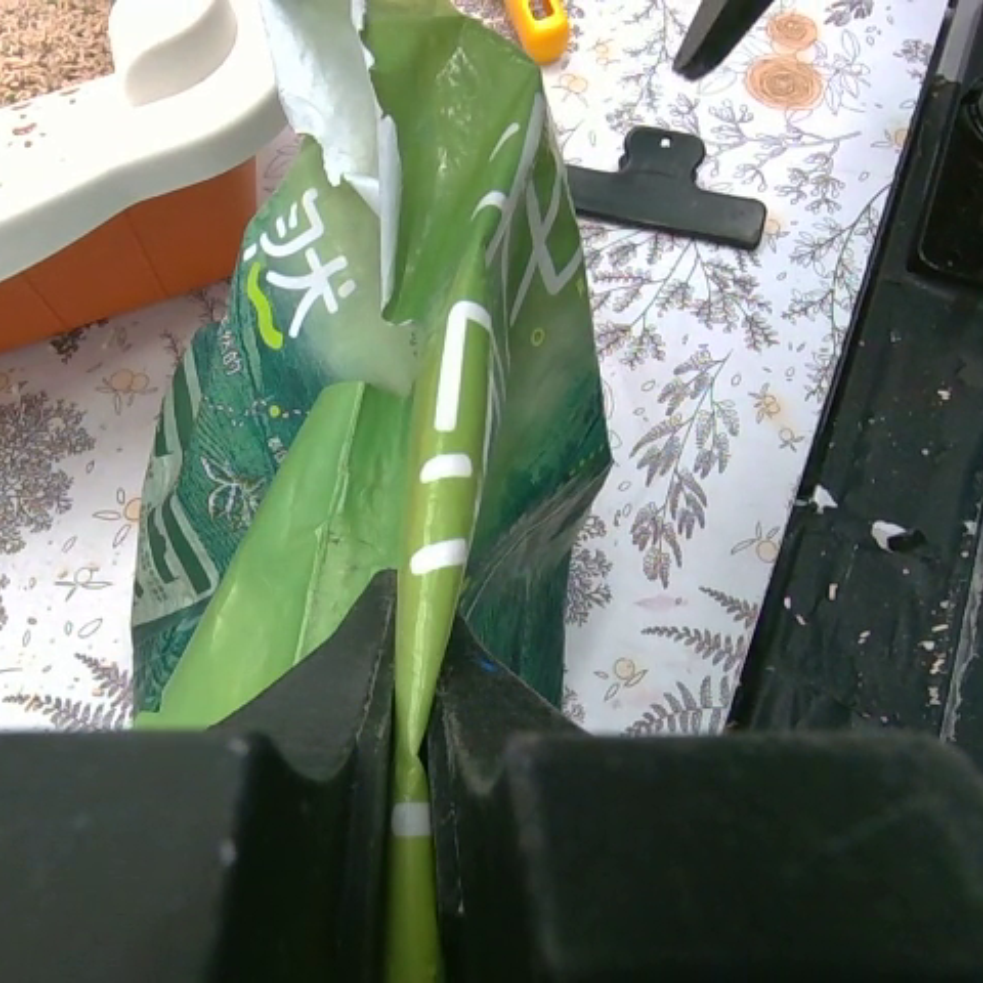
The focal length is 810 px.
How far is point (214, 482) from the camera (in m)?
0.210
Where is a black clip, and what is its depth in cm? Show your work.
Location: (652, 193)
Edge pixels: (659, 229), (678, 133)
Span in the image = sqrt((678 - 659)^2 + (229 - 133)^2) = 98 px
Physical span: about 4.6 cm
Depth = focal length * physical span / span in the image = 810 * 4.6 / 98 = 38.0 cm
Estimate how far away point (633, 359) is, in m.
0.338
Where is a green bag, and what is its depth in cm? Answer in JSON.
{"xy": [388, 408], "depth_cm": 17.9}
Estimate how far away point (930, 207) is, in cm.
36.4
